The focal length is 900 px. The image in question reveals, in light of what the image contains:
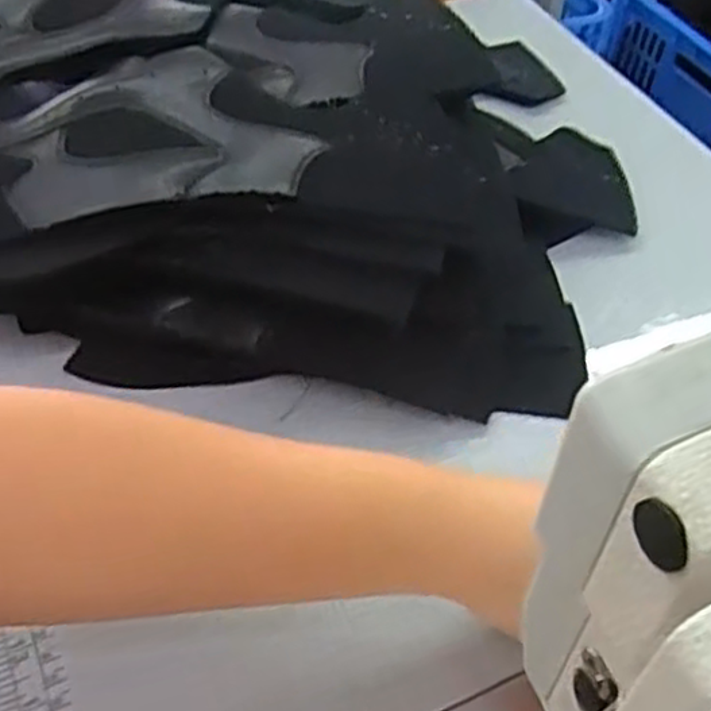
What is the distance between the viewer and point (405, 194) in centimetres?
43.2

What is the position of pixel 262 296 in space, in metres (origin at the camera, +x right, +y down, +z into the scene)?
(-0.042, -0.027, 0.411)

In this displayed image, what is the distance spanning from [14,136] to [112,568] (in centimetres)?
22.4

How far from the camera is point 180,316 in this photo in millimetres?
422

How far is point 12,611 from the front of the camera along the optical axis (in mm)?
305

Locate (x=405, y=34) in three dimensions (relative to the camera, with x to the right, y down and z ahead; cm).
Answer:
(2.8, -18.0, 50.7)

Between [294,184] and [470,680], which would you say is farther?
[294,184]

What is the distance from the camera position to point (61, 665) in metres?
0.359

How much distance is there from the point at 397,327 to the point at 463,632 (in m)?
0.139

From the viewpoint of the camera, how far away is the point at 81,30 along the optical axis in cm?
46.2

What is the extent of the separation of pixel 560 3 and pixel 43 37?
834 millimetres

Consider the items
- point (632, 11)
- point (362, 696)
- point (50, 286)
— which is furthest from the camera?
point (632, 11)

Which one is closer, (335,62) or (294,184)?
(294,184)

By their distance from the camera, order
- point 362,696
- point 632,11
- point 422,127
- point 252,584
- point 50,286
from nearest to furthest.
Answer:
point 252,584
point 362,696
point 50,286
point 422,127
point 632,11

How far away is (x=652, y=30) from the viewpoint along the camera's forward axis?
116.0 cm

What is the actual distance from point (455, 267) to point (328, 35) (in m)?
0.153

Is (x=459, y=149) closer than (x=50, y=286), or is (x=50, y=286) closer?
(x=50, y=286)

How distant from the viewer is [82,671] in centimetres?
35.9

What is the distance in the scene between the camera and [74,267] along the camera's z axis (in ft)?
1.291

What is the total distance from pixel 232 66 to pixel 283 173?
7.6 cm

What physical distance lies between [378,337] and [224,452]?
0.454 feet

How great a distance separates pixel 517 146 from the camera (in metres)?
0.568

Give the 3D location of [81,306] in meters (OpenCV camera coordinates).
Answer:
(-0.127, -0.023, 0.420)
